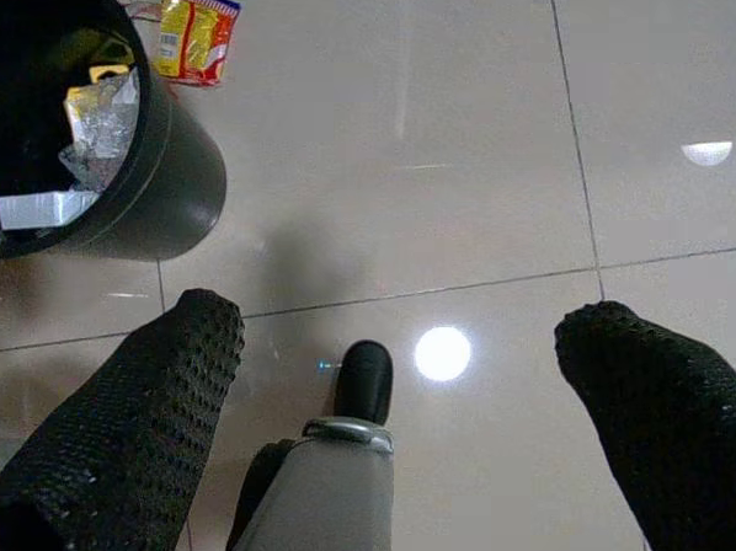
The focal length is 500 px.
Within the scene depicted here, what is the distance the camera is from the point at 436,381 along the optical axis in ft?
2.07

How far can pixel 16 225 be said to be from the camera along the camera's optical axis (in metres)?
0.50

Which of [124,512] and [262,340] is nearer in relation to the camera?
[124,512]

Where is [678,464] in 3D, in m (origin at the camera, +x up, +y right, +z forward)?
(-0.026, 0.042, 0.067)

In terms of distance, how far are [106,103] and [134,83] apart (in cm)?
3.9

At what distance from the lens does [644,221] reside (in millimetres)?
633

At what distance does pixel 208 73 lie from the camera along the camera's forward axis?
64.8 centimetres

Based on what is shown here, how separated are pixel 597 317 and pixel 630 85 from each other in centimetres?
67.6

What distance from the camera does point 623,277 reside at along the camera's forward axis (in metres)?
0.63

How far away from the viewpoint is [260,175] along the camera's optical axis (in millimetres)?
655

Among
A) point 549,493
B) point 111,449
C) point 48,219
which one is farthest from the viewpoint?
point 549,493

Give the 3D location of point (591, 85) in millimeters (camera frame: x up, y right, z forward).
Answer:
(249, 292, 645)

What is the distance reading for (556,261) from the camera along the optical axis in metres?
0.64

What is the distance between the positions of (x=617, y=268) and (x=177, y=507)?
0.66 metres

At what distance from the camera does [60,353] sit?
2.142ft

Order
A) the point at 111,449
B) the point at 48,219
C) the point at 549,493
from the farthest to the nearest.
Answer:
the point at 549,493 → the point at 48,219 → the point at 111,449

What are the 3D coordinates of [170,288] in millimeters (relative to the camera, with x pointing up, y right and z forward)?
(-17, -258, 653)

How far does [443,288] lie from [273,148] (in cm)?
28.8

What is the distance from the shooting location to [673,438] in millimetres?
69

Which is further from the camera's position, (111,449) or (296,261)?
(296,261)

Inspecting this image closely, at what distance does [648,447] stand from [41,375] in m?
0.75

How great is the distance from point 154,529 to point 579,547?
0.68 meters

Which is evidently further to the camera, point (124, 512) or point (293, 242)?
point (293, 242)
